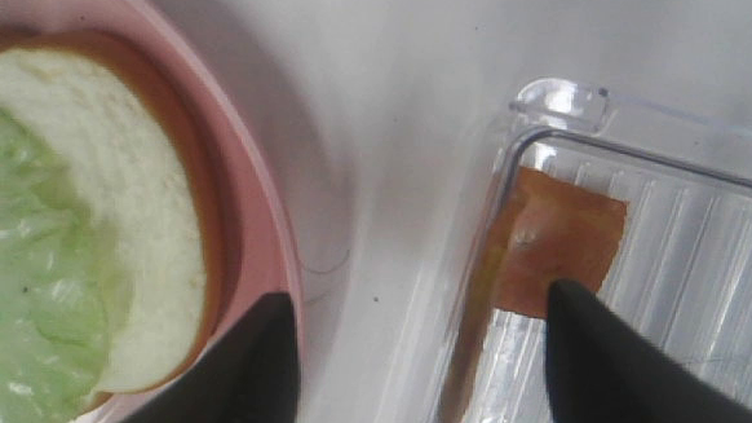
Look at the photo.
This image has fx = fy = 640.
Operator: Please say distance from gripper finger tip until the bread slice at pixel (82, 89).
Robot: about 9.9cm
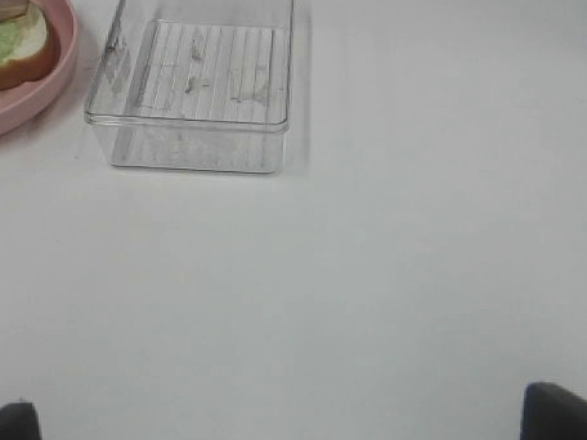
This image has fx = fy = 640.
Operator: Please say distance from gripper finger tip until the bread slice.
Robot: about 44.9cm
